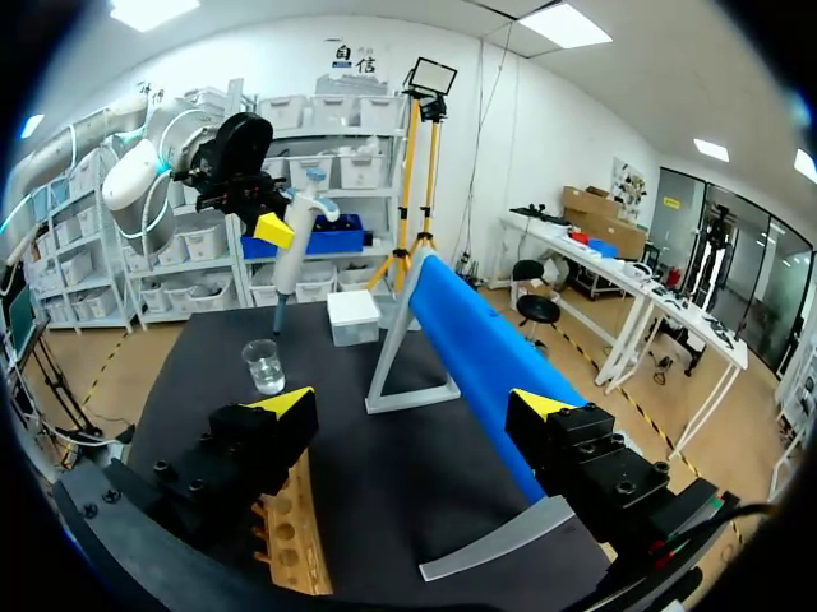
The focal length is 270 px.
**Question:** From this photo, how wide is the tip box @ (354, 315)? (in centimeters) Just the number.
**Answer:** 10.8

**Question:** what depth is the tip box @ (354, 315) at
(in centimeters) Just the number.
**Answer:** 56.0

